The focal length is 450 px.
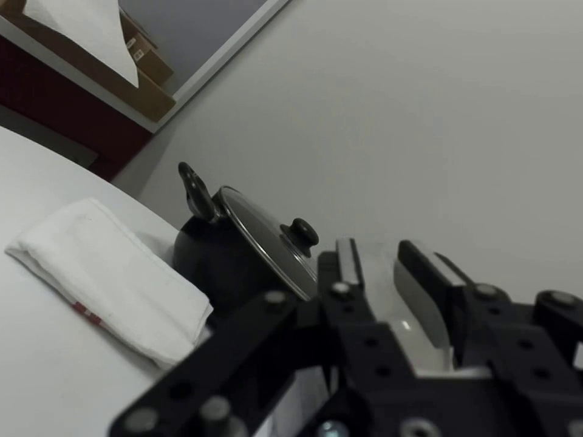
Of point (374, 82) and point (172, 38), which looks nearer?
point (374, 82)

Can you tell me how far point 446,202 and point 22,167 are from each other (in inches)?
27.71

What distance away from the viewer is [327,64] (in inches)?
42.55

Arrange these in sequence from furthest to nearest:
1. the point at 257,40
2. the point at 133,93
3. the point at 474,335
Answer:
the point at 257,40, the point at 133,93, the point at 474,335

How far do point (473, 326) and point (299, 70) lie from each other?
109.2 centimetres

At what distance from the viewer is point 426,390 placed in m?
0.08

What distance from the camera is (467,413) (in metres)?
0.09

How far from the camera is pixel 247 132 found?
3.732 ft

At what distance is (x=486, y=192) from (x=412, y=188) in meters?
0.14

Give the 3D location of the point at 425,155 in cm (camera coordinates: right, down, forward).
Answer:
(27.3, -12.8, 90.5)

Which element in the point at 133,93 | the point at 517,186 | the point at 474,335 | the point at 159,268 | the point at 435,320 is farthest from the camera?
the point at 133,93

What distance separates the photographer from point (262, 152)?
3.601 ft

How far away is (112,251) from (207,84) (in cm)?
92.4

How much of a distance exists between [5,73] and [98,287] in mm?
653

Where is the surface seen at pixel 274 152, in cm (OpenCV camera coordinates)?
(-4.0, -16.0, 108.1)

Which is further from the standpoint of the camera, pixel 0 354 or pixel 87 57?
pixel 87 57

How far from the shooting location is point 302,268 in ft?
1.67

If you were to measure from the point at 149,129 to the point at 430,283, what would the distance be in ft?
3.39

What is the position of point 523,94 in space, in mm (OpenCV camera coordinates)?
(440, -236, 841)

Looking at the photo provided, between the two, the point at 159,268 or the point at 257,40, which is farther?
the point at 257,40

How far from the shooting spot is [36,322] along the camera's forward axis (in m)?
0.30

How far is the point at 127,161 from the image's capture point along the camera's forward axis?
118.6 centimetres

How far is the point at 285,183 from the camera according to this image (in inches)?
41.13
